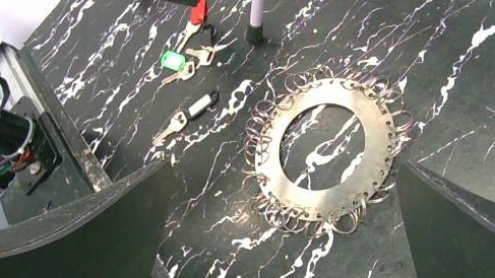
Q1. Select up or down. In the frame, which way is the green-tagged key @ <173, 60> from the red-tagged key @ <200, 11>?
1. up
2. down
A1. 2

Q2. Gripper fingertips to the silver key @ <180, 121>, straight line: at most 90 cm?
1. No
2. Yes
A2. 2

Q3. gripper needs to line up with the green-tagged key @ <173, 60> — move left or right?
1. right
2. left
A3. 2

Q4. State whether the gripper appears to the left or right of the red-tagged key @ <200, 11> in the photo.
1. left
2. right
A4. 2

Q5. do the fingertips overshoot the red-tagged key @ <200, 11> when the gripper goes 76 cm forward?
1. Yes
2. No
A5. 1

